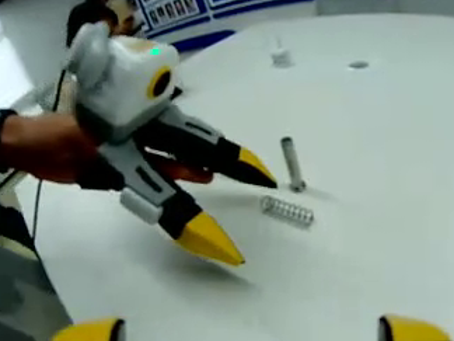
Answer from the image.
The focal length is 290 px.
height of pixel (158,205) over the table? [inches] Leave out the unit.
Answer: 3.5
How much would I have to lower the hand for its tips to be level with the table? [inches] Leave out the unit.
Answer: 2.8
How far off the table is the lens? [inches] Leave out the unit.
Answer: 7.7
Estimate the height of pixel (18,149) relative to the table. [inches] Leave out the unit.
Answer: 6.1
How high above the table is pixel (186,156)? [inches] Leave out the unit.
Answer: 2.8
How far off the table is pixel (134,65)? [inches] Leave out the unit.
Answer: 6.8
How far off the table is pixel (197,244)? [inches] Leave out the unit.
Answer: 2.3
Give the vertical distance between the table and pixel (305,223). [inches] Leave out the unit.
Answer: 0.0
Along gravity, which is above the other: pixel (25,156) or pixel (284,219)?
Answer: pixel (25,156)
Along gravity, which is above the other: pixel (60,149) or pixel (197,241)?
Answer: pixel (60,149)
